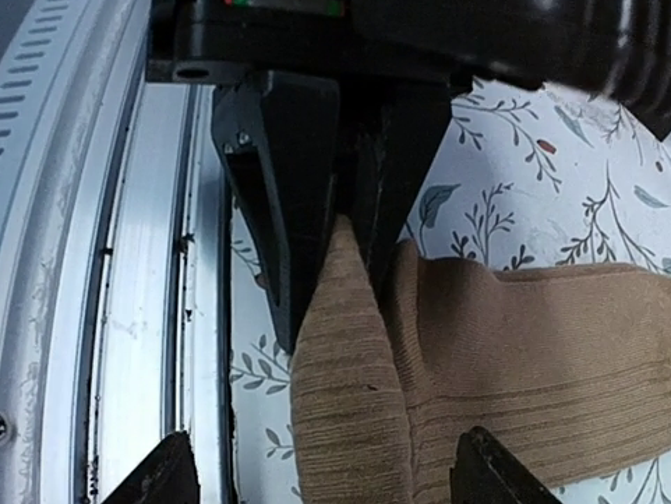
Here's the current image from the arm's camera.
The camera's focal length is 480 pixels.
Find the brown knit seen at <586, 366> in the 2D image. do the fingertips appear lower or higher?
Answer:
lower
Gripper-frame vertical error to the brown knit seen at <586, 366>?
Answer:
2.9 cm down
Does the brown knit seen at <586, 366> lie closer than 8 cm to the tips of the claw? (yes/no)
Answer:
no
